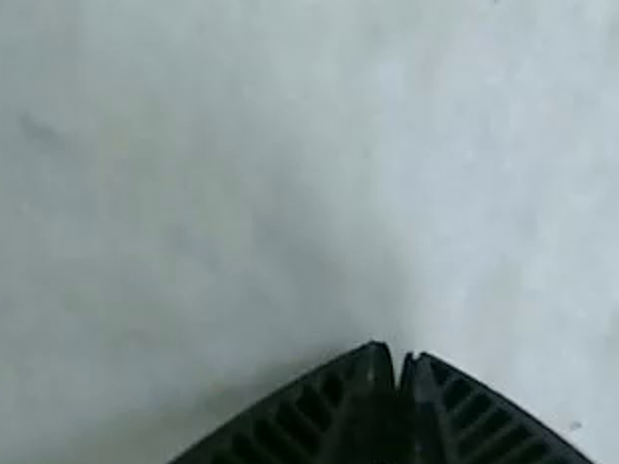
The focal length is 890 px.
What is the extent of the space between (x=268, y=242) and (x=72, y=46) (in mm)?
36

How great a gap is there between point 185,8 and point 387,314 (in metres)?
0.05

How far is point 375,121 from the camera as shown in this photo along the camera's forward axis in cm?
12.6

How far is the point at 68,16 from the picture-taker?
12.3 centimetres

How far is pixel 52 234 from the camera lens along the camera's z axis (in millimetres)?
126

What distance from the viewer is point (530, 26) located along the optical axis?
127 millimetres

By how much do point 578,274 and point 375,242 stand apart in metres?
0.03

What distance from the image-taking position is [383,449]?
4.59 inches

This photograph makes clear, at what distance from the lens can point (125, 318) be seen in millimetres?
128

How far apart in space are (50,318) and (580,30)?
0.277ft

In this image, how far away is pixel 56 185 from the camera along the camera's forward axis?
0.12m

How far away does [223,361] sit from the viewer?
0.422 ft

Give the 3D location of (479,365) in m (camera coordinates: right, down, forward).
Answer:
(0.025, 0.020, 0.132)

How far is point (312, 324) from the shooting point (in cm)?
12.9

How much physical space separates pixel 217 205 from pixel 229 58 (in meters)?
0.02

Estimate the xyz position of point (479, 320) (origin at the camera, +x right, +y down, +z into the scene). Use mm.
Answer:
(25, 13, 131)

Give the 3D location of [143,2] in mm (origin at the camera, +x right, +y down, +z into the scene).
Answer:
(-22, -31, 124)

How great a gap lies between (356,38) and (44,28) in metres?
0.04
